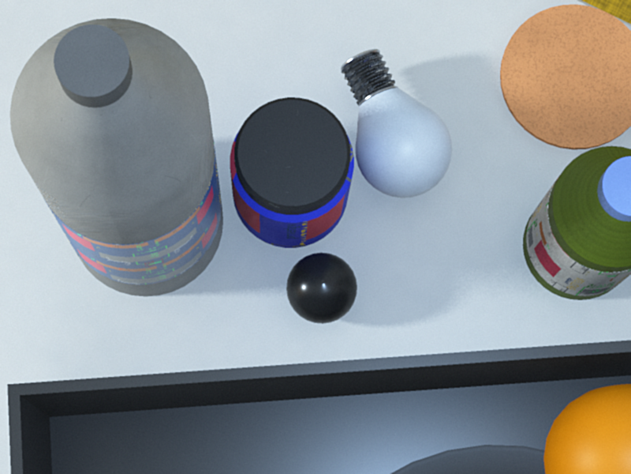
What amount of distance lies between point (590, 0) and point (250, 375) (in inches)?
38.84

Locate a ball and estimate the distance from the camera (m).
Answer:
(321, 287), 0.937 m

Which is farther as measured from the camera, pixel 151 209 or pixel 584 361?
pixel 584 361

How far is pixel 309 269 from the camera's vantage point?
94.2 cm

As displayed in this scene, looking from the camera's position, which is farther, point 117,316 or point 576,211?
point 117,316

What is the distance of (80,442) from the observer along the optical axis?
0.954 metres

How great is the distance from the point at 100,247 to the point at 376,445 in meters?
0.215

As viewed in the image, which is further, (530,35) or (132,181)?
(530,35)

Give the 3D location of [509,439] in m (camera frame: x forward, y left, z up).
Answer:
(0.960, -0.109, -0.114)

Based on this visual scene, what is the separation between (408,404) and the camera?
3.158 feet

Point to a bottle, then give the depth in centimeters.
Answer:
[122, 152], 71.9 centimeters

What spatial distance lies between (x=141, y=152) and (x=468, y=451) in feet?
0.913

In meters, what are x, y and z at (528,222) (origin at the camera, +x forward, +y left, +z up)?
(0.981, -0.122, 0.008)

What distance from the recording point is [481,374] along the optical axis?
904 millimetres

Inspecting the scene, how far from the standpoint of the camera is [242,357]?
3.177 feet

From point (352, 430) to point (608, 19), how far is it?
0.940 feet

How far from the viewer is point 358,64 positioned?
96.4 centimetres

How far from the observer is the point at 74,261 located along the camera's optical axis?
0.977 meters

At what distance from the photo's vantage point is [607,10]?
172.9cm
